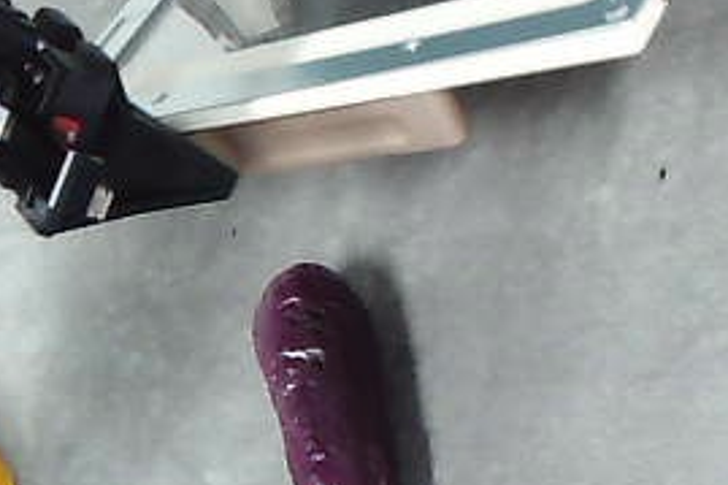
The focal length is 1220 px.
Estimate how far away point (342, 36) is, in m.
0.437
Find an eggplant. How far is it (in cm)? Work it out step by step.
Pixel: (317, 356)
Endpoints: (291, 469), (390, 441)
Apparent span = √((390 − 291)² + (469 − 441)²) = 103 px
True span ≈ 3.9 cm
Distance from the camera = focal length × true span / apparent span = 1220 × 3.9 / 103 = 46.2 cm
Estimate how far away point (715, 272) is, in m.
0.415
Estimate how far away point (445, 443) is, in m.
0.462
